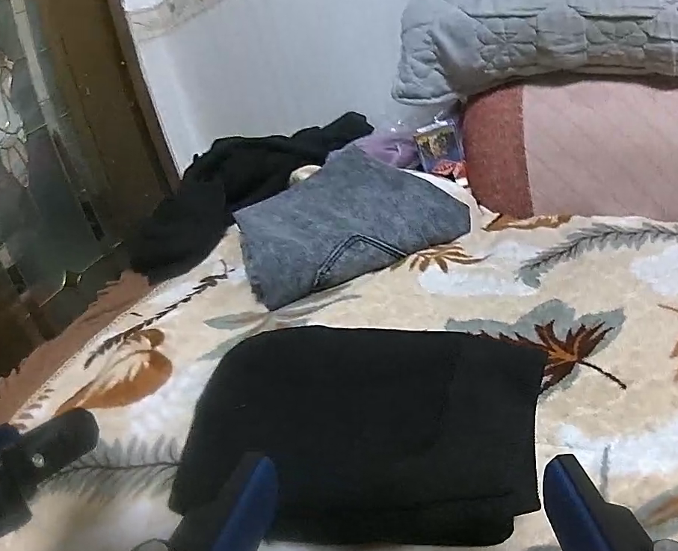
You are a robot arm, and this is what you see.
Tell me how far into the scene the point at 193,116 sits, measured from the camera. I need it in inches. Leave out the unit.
47.3
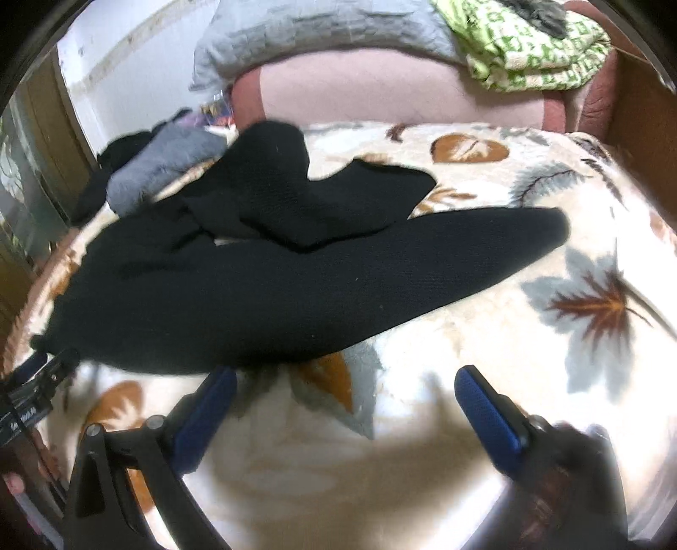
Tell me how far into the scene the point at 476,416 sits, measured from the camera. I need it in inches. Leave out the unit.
3.3
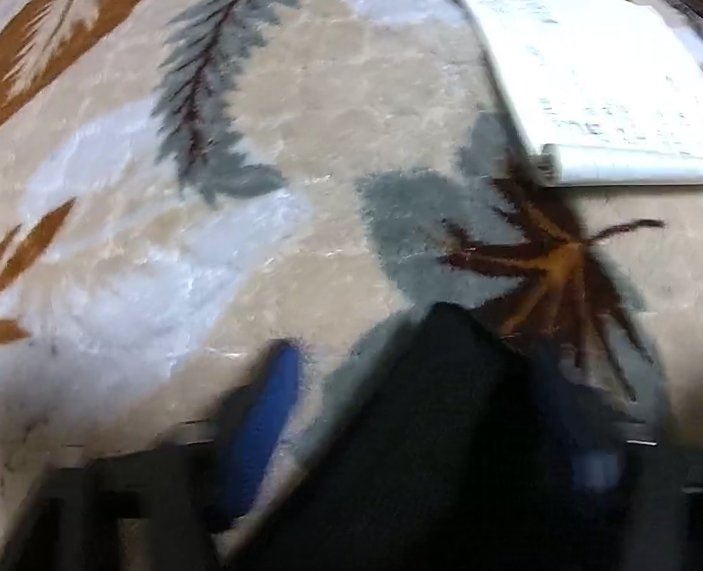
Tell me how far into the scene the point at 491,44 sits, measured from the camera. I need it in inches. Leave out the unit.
6.7
